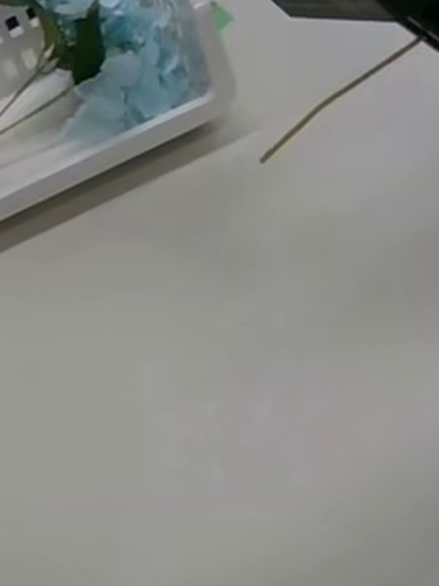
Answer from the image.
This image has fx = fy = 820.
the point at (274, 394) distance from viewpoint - 53.6 centimetres.
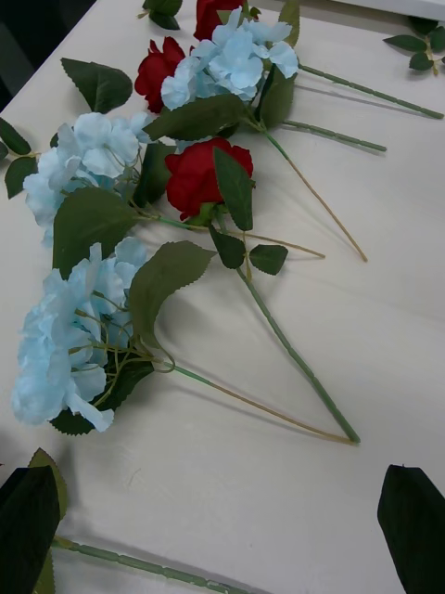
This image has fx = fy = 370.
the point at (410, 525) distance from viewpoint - 8.9 centimetres.
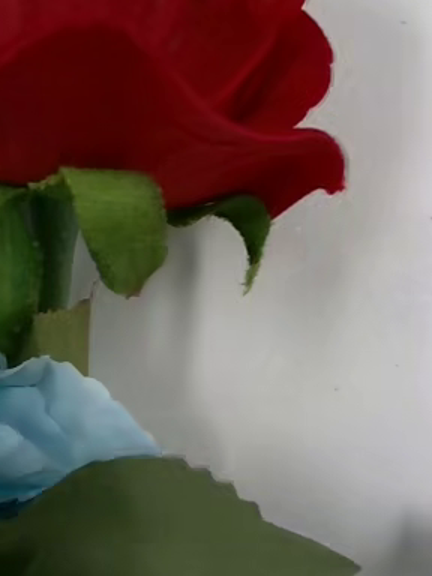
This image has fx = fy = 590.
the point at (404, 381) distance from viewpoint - 11.5 centimetres.
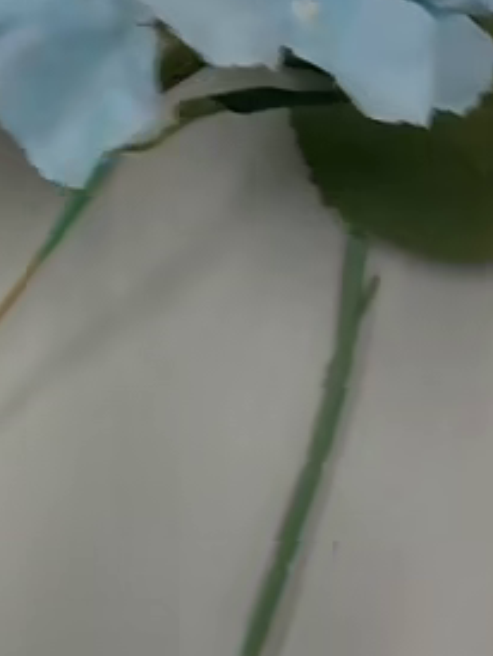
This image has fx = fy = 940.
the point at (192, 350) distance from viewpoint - 28.9 centimetres.
